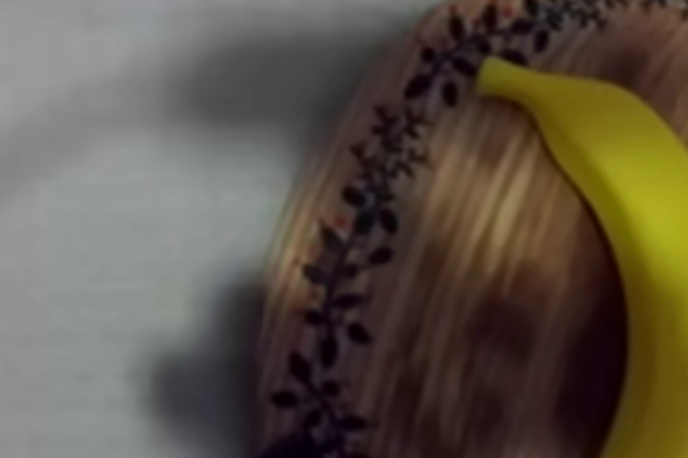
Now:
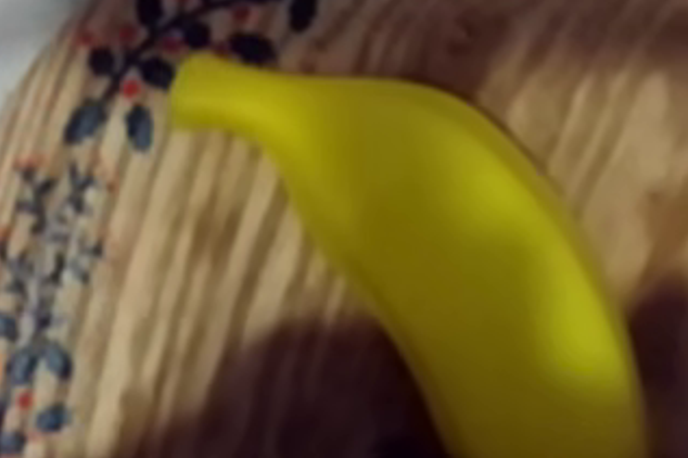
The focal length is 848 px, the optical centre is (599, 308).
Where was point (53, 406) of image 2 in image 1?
[380, 249]
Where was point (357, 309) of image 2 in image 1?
[562, 208]
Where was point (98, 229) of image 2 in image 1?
[423, 147]
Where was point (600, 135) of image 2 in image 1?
out of view
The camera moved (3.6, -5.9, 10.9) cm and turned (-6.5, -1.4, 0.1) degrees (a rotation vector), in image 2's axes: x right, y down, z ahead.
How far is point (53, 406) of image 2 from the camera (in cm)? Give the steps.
Same point in image 1: (380, 249)
Lens distortion: too large to triangulate
Depth by eye ≈ 12.0 cm
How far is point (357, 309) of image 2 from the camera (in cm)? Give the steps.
Same point in image 1: (562, 208)
Lens distortion: too large to triangulate
Depth by eye ≈ 13.8 cm
